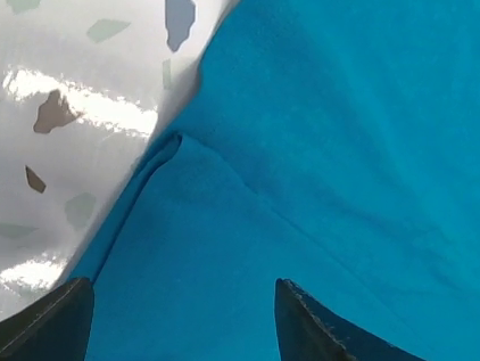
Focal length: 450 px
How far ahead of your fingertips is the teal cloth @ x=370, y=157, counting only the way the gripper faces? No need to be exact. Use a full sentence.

Along the gripper's pointing direction, the teal cloth @ x=370, y=157 lies ahead of the fingertips by 92 mm.

